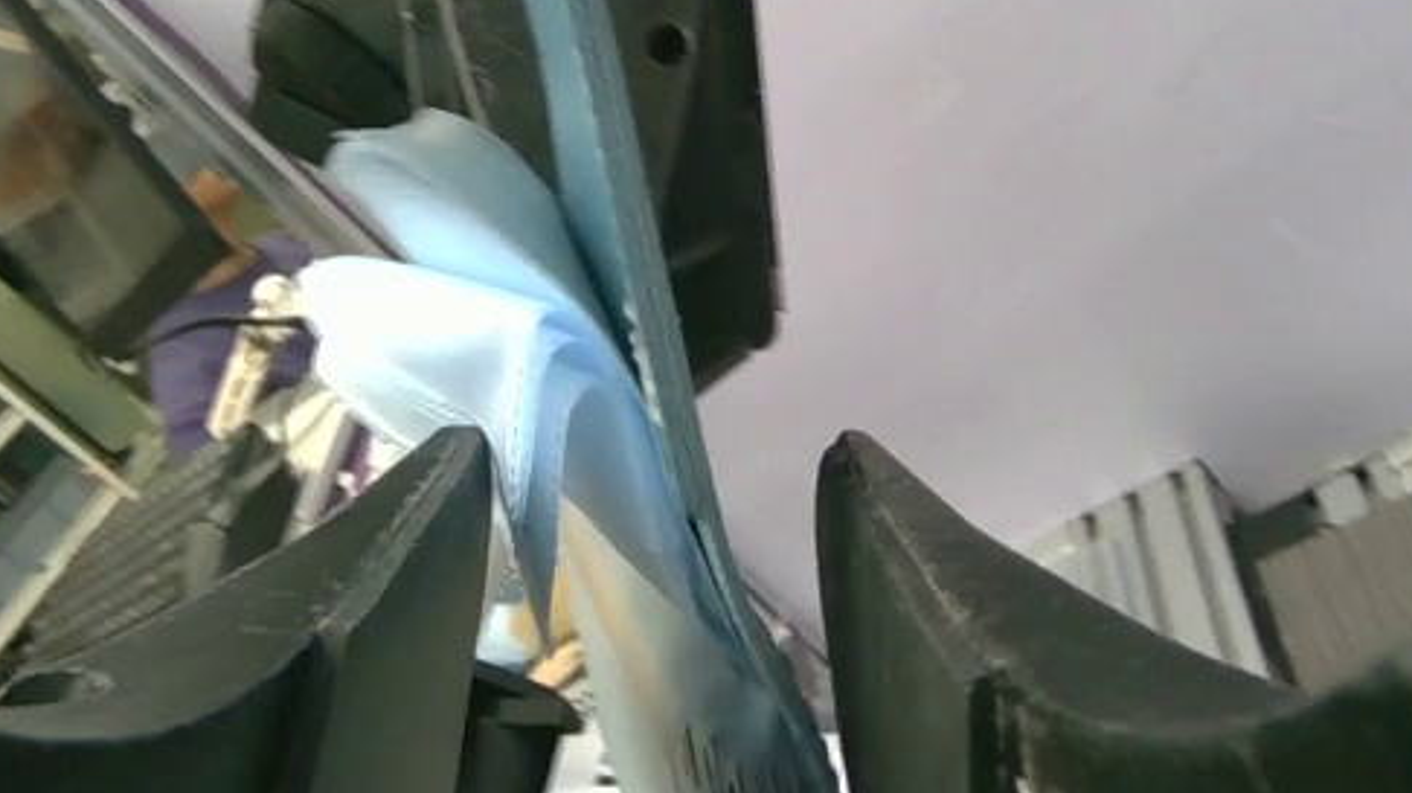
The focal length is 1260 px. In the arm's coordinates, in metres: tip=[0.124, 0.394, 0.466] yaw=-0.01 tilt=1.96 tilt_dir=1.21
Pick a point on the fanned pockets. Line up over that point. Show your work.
Fanned pockets: pixel (573, 437)
Spot straight below the gripper: (708, 522)
Error right in the image ≈ -0.006 m
Error up in the image ≈ 0.002 m
Image right, in the arm's axes = (cos(yaw), sin(yaw)) = (cos(-0.01), sin(-0.01)) = (1.000, -0.010)
Image up, in the arm's axes = (-sin(yaw), cos(yaw)) = (0.010, 1.000)
Move = error right · image right + error up · image up = -0.006 · (1.000, -0.010) + 0.002 · (0.010, 1.000) = (-0.006, 0.002) m
New position = tip + move = (0.124, 0.394) + (-0.006, 0.002) = (0.118, 0.396) m
Length of the move = √((-0.006)² + 0.002²) = 0.006 m
Lined up before the move (within 0.02 m)? 0.006 < 0.02, so yes
